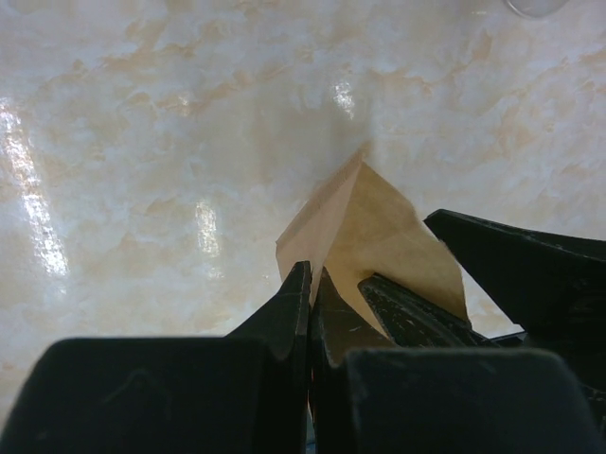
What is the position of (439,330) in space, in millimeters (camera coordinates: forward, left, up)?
(134, -48, -38)

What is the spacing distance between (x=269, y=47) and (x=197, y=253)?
5.91 inches

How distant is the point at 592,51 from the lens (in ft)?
0.967

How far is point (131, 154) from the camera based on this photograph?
0.237 m

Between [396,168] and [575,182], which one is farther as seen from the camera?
[575,182]

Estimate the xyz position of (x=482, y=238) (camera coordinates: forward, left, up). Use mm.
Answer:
(173, -82, -5)

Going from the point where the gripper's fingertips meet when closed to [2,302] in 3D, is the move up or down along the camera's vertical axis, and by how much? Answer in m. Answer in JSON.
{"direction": "down", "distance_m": 0.032}

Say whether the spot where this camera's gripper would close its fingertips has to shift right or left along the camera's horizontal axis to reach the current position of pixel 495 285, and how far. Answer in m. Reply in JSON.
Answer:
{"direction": "right", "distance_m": 0.092}

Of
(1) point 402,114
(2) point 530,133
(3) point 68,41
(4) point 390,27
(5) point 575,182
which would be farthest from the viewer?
(5) point 575,182

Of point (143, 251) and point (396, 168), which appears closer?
point (143, 251)

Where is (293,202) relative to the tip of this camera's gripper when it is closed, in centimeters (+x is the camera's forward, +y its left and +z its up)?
(12.8, 1.2, 3.8)

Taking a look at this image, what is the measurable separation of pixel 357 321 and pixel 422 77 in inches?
9.20

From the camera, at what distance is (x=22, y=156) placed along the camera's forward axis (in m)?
0.222

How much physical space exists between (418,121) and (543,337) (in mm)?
171

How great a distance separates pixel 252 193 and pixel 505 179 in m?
0.218

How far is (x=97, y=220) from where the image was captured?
0.246 m

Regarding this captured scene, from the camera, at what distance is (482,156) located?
304 millimetres

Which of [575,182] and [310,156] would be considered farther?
[575,182]

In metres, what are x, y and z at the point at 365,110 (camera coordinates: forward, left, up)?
(0.266, -0.041, 0.085)

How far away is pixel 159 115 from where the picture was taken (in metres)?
0.234

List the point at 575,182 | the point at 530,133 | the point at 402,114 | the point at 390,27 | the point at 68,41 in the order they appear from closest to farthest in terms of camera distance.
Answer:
1. the point at 68,41
2. the point at 390,27
3. the point at 402,114
4. the point at 530,133
5. the point at 575,182

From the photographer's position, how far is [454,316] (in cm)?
14.3

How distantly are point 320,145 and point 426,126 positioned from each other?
0.280 ft

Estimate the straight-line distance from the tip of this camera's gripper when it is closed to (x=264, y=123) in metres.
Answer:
0.140

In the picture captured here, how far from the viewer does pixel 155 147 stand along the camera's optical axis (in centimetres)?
24.0

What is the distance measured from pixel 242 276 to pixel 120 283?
88 mm

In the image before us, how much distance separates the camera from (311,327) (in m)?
0.088
